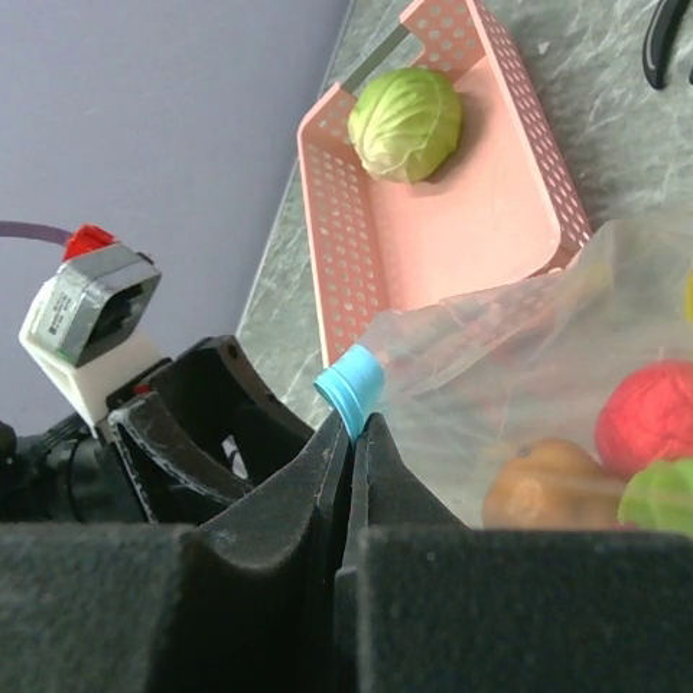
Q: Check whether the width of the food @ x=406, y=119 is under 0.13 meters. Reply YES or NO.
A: YES.
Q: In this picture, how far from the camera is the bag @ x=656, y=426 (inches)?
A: 9.2 inches.
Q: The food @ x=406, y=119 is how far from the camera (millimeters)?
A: 504 millimeters.
